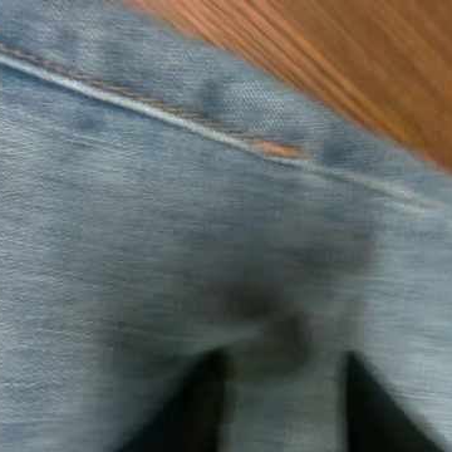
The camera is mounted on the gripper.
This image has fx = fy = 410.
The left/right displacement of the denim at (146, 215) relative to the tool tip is 1.2 inches to the left.
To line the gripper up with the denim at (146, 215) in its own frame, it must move 1.3 inches up.
